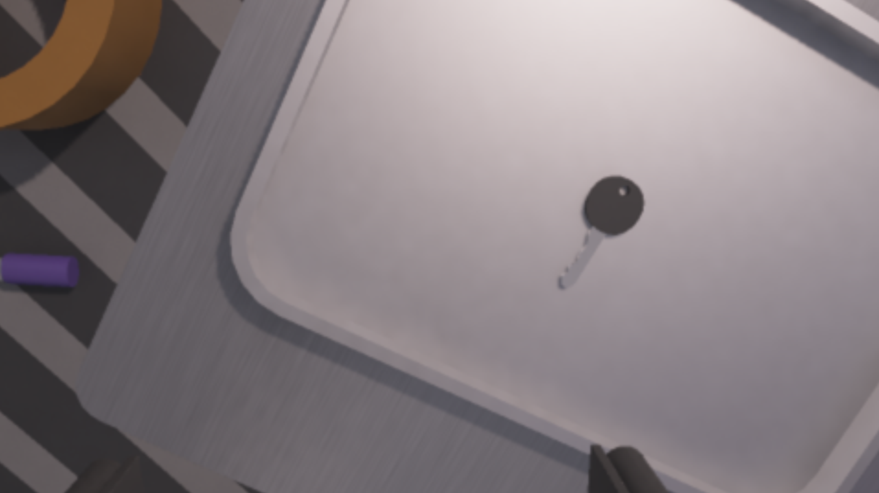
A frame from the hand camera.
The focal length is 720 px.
(1) How far does the hand have to reach forward to get level with the plug?
Solution: 4.5 inches.
(2) Is the target, the plug, left or right of where the fingers are?
Solution: Left.
(3) In the wrist camera image, what side-to-side and up-down translation aligns the tool tip with the roll of tape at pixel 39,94?
Solution: Left by 4.0 inches; up by 3.5 inches.
(4) Are my finger tips less than 3.7 inches off from the key?
Solution: No.
(5) Operator check: the tray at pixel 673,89 left or right of TCP?
Solution: Right.
(6) Find the distance between the roll of tape and the camera.
Solution: 8.8 inches.
(7) Where does the spot at pixel 534,396 sit laterally compared with the fingertips?
Solution: Right by 2.6 inches.
(8) Which vertical adjustment, up or down in the camera picture, aims the jaws straight at the tray?
Solution: Up.
